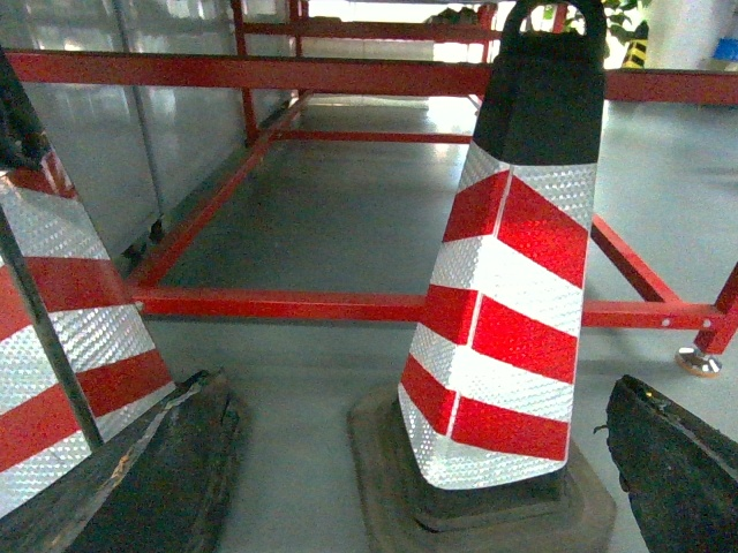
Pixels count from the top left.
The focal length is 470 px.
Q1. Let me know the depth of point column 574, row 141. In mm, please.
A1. Approximately 449 mm.

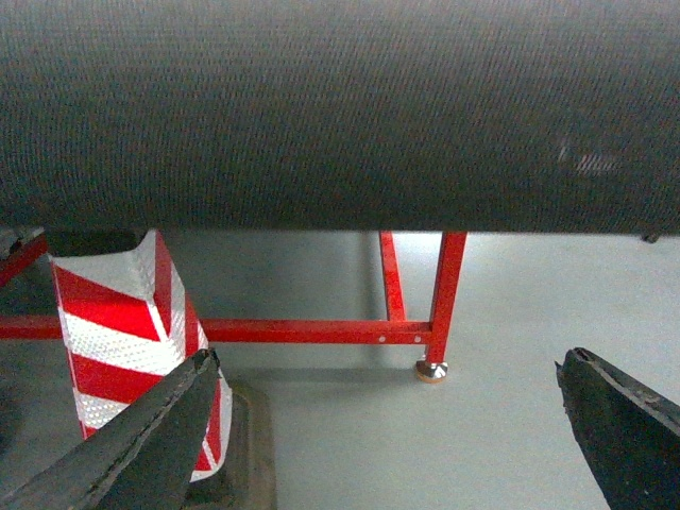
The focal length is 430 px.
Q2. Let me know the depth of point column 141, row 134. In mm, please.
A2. Approximately 120 mm.

